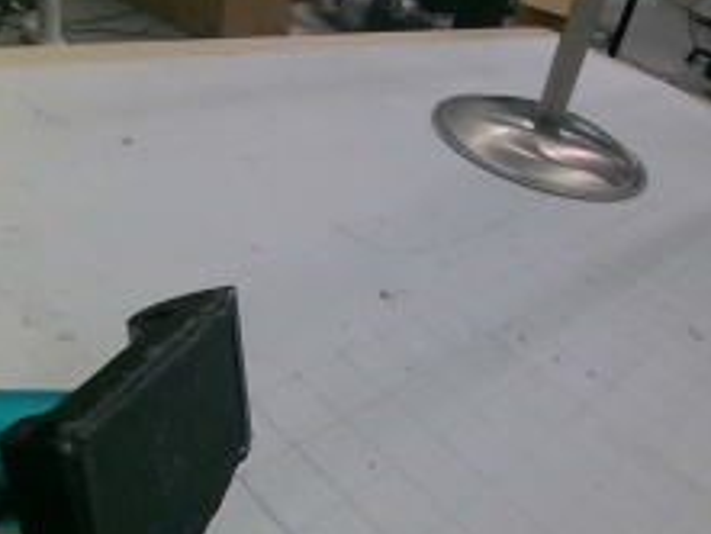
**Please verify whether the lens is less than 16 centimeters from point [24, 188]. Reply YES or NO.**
NO.

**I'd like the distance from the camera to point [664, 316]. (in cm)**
Estimated at 31.2 centimeters.

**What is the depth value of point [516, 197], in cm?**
Roughly 39.1 centimeters from the viewpoint.

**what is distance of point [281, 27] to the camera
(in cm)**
Roughly 230.2 centimeters from the viewpoint.

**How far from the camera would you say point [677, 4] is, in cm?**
392.1 centimeters, roughly.

